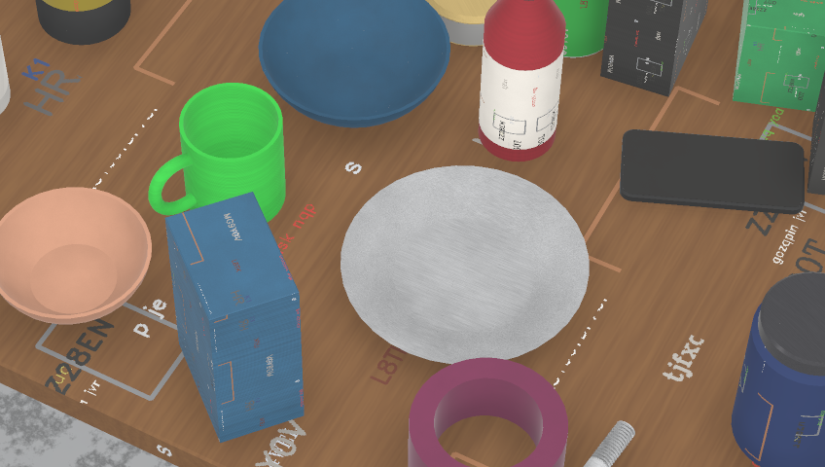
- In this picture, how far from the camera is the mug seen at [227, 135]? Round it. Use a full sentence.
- The distance from the camera to the mug seen at [227, 135] is 1.8 m.
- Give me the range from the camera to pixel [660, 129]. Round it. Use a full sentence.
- Pixel [660, 129] appears at a camera distance of 1.9 m.
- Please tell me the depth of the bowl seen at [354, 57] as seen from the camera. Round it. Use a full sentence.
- The bowl seen at [354, 57] is at a depth of 1.9 m.
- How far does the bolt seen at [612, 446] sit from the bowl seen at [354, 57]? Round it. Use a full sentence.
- Going straight from the bowl seen at [354, 57] to the bolt seen at [612, 446] covers 0.4 m.
